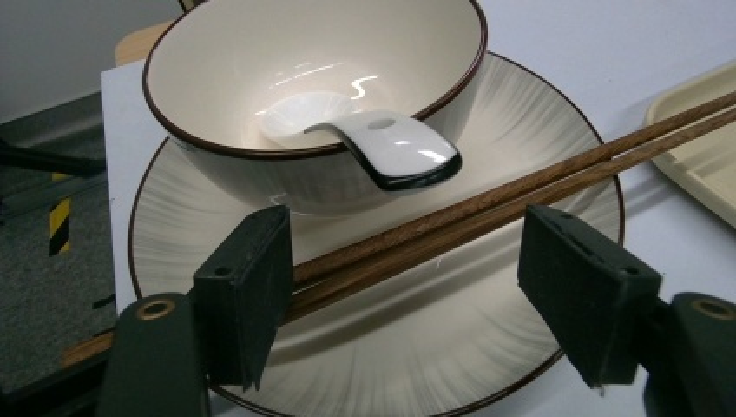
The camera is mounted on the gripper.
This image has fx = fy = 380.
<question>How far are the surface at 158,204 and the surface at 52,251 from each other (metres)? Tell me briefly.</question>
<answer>Straight line: 1.089 metres.</answer>
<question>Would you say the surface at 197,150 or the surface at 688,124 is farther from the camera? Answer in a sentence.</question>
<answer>The surface at 688,124 is deeper.</answer>
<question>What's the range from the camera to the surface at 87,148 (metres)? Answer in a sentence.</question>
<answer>I'd estimate 1.099 metres.</answer>
